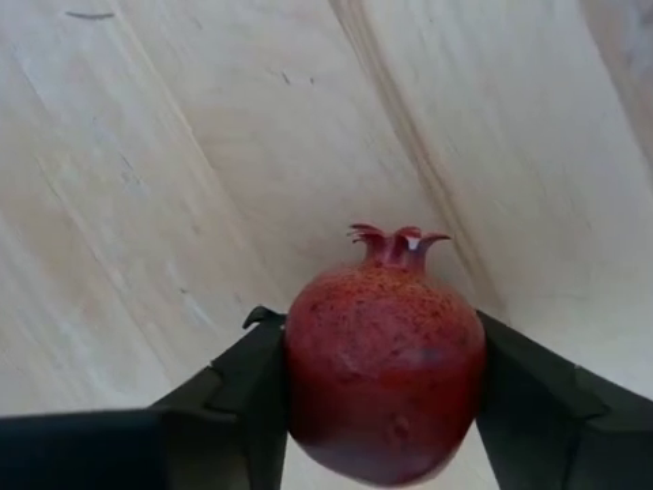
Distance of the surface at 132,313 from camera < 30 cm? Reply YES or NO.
YES
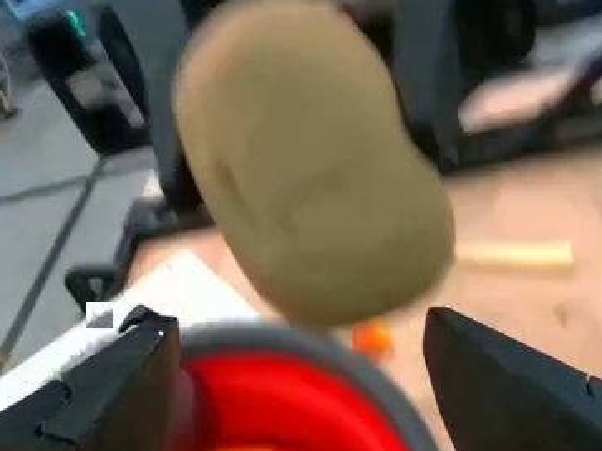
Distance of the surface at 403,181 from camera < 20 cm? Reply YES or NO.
YES
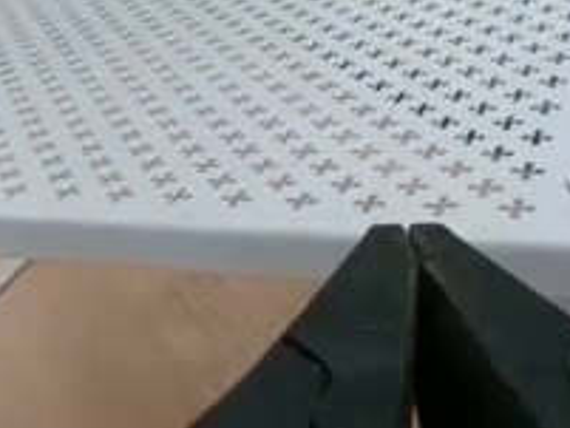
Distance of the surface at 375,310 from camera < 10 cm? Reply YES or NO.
YES
